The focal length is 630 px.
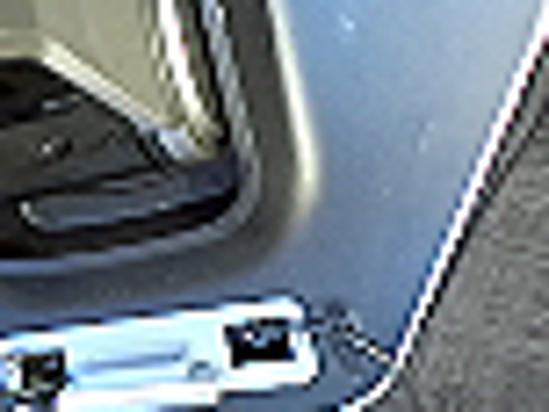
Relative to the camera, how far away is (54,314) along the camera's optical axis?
44.2 cm

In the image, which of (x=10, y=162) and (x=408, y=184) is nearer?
(x=10, y=162)

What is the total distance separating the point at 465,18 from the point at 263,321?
8.68 inches

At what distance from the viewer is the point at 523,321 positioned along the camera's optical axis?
28.06 inches

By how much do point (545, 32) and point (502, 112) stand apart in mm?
49

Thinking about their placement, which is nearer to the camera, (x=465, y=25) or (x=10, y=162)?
(x=10, y=162)

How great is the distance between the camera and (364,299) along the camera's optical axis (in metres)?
0.416

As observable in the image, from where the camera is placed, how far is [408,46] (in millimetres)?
395

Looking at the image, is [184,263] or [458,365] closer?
[184,263]

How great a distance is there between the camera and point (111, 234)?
43.4cm

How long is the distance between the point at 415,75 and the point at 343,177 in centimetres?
7.3

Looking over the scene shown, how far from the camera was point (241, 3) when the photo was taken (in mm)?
401

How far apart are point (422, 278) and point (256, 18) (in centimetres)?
19.2

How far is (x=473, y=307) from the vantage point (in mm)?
715

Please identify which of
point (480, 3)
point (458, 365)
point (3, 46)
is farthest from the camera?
point (458, 365)

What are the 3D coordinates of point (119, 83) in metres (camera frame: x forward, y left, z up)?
(0.285, 0.072, 0.057)

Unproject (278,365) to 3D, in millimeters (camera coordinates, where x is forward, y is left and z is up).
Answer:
(419, -1, -103)

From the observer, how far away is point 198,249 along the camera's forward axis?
0.424 meters

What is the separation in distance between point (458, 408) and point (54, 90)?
625 millimetres

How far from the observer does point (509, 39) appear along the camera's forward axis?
387 mm

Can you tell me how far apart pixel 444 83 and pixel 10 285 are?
0.324 m

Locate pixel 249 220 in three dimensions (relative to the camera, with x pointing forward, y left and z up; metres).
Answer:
(0.418, 0.018, -0.009)

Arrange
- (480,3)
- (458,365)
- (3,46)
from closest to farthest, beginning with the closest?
(3,46) < (480,3) < (458,365)
